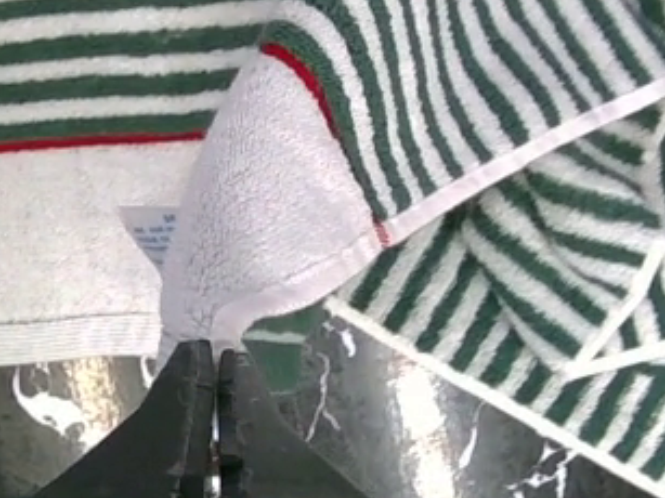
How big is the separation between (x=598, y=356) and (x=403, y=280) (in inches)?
3.34

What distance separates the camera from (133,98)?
33.6cm

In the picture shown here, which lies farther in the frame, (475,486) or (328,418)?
(475,486)

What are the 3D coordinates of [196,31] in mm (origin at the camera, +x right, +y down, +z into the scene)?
(-55, -88, 337)

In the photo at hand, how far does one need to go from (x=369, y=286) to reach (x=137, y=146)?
0.365 feet

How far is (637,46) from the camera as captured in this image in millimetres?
309

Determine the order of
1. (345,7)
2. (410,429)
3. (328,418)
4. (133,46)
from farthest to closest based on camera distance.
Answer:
(410,429)
(133,46)
(345,7)
(328,418)

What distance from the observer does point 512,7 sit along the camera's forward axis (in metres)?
0.298

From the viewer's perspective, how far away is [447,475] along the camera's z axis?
1.198ft

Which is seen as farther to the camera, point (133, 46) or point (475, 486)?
point (475, 486)

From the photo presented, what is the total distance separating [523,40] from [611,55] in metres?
0.034

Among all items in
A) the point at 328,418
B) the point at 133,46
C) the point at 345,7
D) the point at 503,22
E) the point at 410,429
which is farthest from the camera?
the point at 410,429

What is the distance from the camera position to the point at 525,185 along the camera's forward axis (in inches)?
12.51

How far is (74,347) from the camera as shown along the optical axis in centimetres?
34.3

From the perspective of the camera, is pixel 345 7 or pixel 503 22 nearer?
pixel 345 7

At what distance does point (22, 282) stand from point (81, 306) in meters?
0.026

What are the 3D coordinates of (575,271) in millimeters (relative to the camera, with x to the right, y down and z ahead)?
(90, 9, 329)

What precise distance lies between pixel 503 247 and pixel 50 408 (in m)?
0.195

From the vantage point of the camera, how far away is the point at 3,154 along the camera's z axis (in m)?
0.332

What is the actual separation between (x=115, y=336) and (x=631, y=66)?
22.1cm

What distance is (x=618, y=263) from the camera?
0.317m

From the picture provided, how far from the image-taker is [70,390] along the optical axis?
0.345 m

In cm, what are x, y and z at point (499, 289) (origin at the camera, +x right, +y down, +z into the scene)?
(6.4, 1.6, 33.9)
